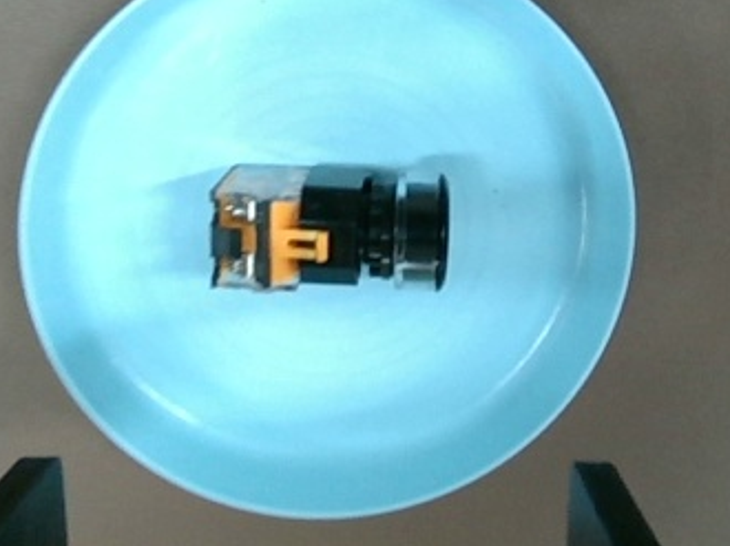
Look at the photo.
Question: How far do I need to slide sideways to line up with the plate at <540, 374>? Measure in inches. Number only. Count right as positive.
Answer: 2.6

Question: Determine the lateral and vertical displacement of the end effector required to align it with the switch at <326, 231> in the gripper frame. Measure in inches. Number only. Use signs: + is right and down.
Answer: (-0.1, -1.7)

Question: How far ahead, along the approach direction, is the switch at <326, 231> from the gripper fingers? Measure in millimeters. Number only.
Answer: 74

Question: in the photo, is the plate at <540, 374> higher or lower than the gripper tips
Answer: Higher.

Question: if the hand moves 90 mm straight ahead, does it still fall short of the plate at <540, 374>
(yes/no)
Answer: Yes.

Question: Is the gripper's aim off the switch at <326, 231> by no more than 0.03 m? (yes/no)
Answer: No.

